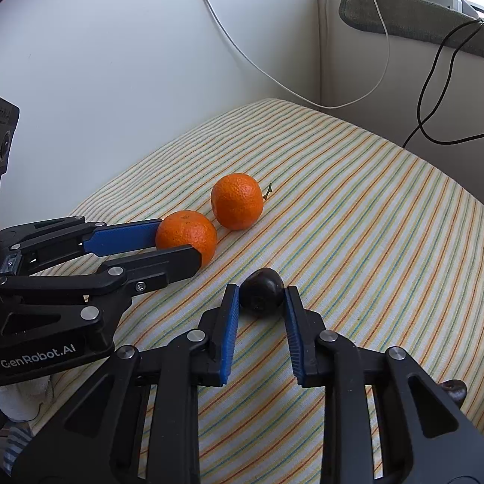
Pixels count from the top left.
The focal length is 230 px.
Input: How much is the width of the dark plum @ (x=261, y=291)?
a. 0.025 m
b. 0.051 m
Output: a. 0.025 m
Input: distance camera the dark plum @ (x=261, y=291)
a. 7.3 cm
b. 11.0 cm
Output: b. 11.0 cm
